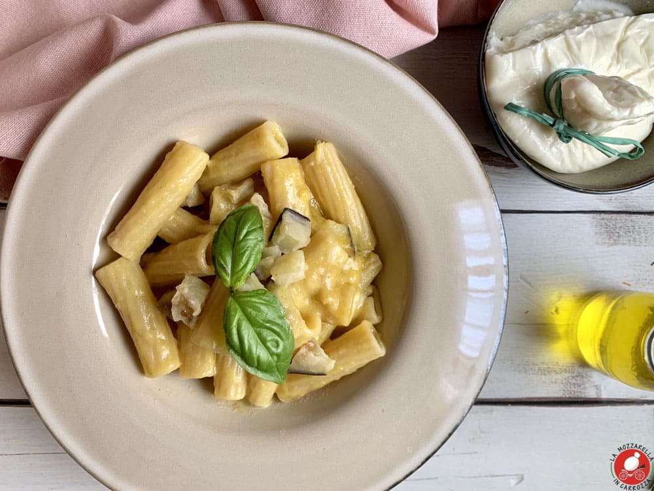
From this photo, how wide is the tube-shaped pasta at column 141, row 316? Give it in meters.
That'd be about 0.016 m.
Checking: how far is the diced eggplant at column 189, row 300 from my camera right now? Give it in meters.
Roughly 0.407 m.
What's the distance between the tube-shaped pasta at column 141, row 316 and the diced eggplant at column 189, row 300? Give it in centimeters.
roughly 2.5 cm
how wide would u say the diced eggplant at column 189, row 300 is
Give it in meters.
0.014 m wide.
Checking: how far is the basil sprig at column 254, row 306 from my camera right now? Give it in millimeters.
390 mm, roughly.
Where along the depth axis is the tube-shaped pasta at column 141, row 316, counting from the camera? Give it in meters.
Maybe 0.413 m.
